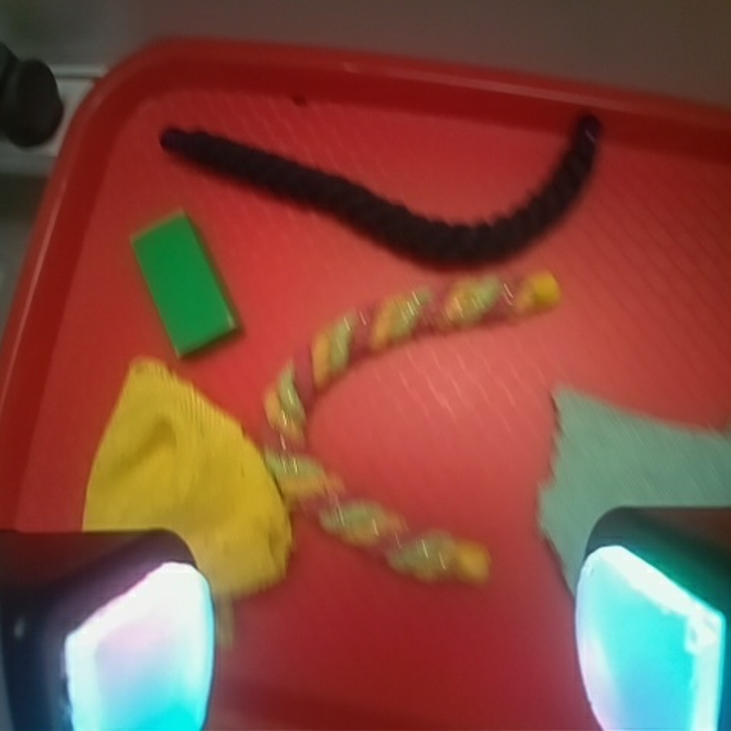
[request] The green block: how wide?
[reply] Approximately 3.1cm
[request] Compute the depth of the tray in camera coordinates.
[reply] Approximately 21.6cm
[request] How far away from the viewer does the green block sit?
[reply] Approximately 22.2cm
